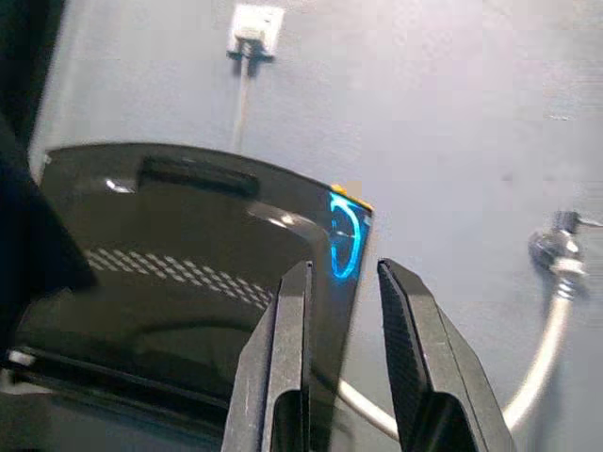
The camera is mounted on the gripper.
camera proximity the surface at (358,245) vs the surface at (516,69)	the surface at (358,245)
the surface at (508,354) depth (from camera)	49 centimetres
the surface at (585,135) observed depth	51 centimetres
